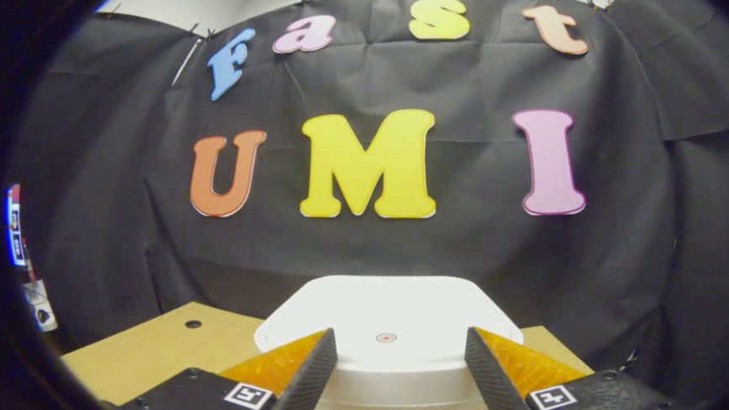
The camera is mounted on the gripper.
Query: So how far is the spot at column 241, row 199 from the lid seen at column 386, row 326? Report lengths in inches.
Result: 27.0
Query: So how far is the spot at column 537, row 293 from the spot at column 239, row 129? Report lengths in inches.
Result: 40.3
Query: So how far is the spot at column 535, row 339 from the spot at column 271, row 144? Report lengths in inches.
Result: 37.5
